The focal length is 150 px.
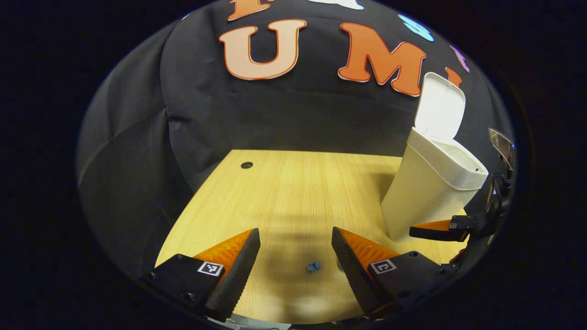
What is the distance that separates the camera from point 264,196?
0.31 meters

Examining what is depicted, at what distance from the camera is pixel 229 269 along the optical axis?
68mm

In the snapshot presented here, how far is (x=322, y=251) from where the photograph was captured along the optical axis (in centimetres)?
20.5

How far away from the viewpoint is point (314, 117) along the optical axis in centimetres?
42.8

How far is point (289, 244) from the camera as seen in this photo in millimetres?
217

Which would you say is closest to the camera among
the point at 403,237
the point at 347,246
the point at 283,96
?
the point at 347,246

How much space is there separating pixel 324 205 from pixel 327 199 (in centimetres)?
2.2

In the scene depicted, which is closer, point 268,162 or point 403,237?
point 403,237

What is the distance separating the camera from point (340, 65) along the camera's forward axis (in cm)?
30.0

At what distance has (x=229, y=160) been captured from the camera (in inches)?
17.37

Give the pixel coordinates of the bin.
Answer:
(433, 192)

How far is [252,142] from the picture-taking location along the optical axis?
1.629 feet

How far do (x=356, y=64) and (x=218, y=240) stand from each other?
0.57m

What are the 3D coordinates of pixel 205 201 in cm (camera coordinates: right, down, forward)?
(-20.0, 8.8, 28.9)

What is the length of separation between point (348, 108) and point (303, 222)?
38.3cm

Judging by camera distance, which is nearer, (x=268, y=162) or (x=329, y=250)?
(x=329, y=250)

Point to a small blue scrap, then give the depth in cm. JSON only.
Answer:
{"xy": [314, 266], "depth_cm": 17.9}

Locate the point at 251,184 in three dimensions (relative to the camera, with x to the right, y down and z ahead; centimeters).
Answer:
(-10.1, 4.5, 34.4)

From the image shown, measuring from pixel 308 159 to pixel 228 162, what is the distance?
25.1 centimetres
